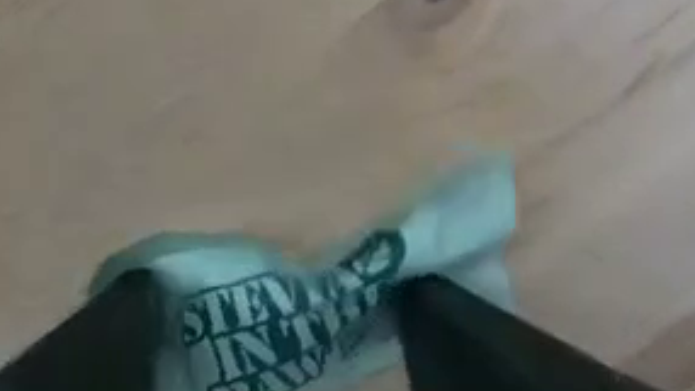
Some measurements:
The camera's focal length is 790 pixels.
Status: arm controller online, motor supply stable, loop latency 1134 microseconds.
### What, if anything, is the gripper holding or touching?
A pale green packet with dark lettering

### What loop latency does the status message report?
1134 microseconds

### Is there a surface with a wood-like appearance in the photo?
Yes, there is.

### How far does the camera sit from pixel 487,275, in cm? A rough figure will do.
approximately 13 cm

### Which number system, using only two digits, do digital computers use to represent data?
The binary system

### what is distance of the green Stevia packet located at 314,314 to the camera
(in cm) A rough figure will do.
approximately 11 cm

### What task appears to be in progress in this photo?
The gripper appears to be picking up or placing a small packet.

